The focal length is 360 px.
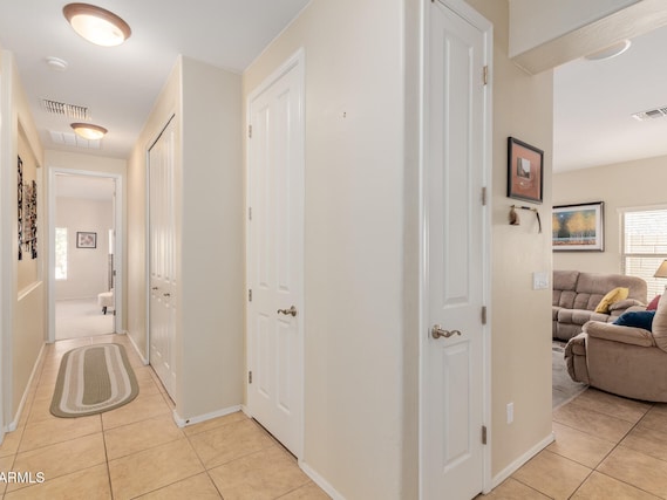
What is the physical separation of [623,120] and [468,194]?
11.3ft

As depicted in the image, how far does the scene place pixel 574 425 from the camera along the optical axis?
2.65m

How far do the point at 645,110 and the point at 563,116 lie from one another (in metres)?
0.75

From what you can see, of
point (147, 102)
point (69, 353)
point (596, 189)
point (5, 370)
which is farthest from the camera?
point (596, 189)

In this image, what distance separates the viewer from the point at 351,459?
1.72 metres

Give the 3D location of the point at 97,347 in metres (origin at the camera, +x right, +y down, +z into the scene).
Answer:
(-3.08, 1.27, 4.71)

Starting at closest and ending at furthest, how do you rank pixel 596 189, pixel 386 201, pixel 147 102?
pixel 386 201 < pixel 147 102 < pixel 596 189

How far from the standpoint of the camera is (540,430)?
2311 mm

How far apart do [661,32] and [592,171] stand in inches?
164

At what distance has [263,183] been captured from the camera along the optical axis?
2.55 metres

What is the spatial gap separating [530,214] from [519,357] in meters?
0.88

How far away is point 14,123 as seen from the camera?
270cm

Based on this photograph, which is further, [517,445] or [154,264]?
[154,264]

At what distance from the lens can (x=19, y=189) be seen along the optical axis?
3.15 m

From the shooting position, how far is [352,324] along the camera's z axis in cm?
173

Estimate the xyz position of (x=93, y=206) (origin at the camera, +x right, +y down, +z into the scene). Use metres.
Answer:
(-6.25, -1.13, 9.36)

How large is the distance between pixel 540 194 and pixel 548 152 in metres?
0.32

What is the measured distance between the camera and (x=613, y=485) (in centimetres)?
196

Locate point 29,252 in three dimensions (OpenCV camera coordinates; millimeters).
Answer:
(-3199, 25, 3794)

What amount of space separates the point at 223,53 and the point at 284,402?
2.46 meters

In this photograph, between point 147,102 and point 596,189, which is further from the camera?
point 596,189

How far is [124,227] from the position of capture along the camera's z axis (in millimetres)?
5358

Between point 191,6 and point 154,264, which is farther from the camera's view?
point 154,264
